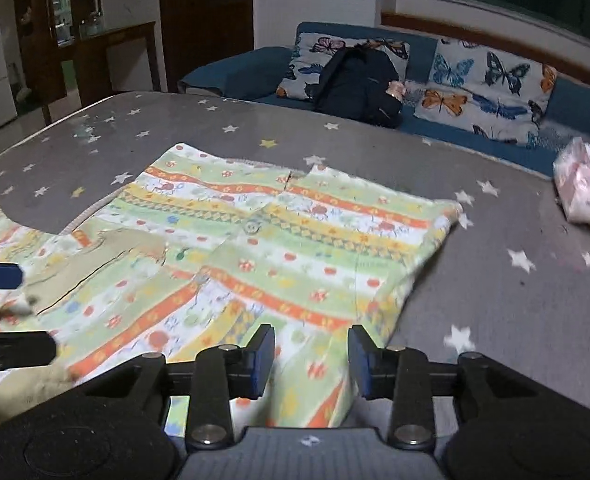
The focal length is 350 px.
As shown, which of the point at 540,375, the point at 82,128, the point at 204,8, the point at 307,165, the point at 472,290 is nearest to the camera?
the point at 540,375

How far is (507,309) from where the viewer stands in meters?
0.23

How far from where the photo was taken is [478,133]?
54.13 inches

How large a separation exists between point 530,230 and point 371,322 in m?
0.23

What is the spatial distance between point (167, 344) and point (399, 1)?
100.26 inches

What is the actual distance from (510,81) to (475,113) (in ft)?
0.84

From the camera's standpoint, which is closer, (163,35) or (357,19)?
(357,19)

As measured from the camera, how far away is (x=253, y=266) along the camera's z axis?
0.27 metres

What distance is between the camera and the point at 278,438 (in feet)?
0.18

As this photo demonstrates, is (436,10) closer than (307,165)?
No

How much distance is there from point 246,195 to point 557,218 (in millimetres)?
356

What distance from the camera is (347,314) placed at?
22.8 centimetres

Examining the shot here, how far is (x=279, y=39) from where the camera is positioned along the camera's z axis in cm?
193.5

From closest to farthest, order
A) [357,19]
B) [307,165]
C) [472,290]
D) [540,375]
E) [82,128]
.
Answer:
1. [540,375]
2. [472,290]
3. [307,165]
4. [82,128]
5. [357,19]

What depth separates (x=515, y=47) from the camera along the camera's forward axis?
1.47 meters

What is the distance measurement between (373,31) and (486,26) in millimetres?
893

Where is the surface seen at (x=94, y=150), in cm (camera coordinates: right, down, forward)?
(-30.8, -13.9, 45.8)

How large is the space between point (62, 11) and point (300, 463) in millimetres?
5027

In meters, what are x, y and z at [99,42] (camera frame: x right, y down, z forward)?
(-1.443, -1.440, 1.937)

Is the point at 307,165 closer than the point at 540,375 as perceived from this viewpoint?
No

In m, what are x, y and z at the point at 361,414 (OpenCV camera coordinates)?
(0.036, 0.095, 0.169)

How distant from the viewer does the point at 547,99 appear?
1.23 m

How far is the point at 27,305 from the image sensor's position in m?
0.22
